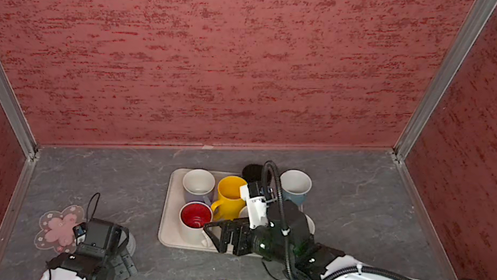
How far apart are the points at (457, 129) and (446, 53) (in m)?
0.197
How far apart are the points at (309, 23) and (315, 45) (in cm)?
6.5
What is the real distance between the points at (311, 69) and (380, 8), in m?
0.205
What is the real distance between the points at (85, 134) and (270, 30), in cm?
64.5
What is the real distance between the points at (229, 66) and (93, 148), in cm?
51.2
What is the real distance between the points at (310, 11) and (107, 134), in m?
0.685
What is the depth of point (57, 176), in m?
1.177
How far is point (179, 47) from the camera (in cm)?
99.1
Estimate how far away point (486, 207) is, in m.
0.908
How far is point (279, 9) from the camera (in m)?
0.909
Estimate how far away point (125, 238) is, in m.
0.754
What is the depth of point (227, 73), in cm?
105.0
